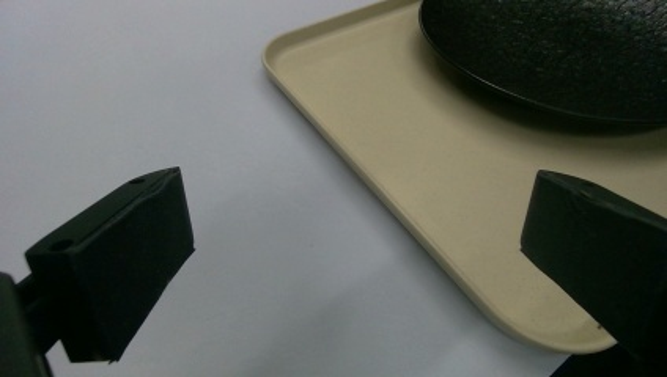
Pixel (x=557, y=30) sits 11 inches from the camera.
The tray at (x=409, y=181) sits 7 inches from the camera.
Pixel (x=485, y=190) sits 7 inches from the camera.
